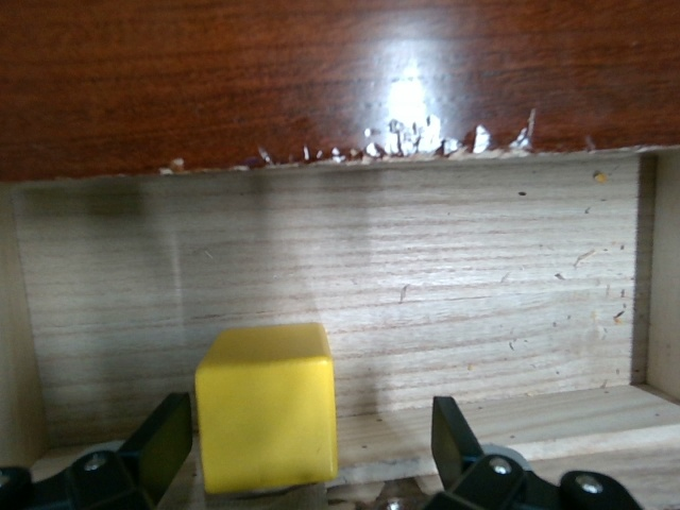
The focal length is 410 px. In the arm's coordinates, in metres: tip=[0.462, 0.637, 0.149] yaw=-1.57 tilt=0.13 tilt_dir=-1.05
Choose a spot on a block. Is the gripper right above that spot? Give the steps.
Block: at (266, 390)
Going straight down, the gripper lands at: (315, 406)
Error right in the image: about -0.018 m
Error up in the image: about 0.013 m
Image right, in the arm's axes = (cos(yaw), sin(yaw)) = (cos(-1.57), sin(-1.57)) = (0.001, -1.000)
Image up, in the arm's axes = (-sin(yaw), cos(yaw)) = (1.000, 0.001)
Move = error right * image right + error up * image up = -0.018 * (0.001, -1.000) + 0.013 * (1.000, 0.001) = (0.013, 0.018) m
Goal = tip + move = (0.462, 0.637) + (0.013, 0.018) = (0.475, 0.655) m
Distance to move = sqrt(0.013^2 + 0.018^2) = 0.022 m
Lined up (within 0.02 m)? 0.022 >= 0.02, so no
